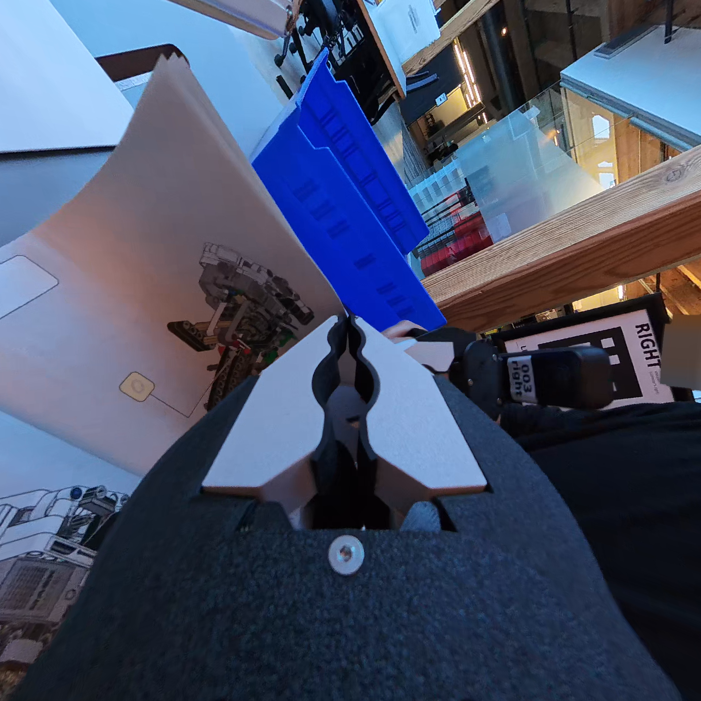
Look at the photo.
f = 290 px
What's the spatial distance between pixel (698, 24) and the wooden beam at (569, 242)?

464.9 centimetres

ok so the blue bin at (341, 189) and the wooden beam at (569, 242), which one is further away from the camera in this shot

The wooden beam

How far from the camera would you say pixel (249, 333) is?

18.5 centimetres

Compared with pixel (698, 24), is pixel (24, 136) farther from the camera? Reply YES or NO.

NO

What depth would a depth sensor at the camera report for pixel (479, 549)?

5.1 centimetres

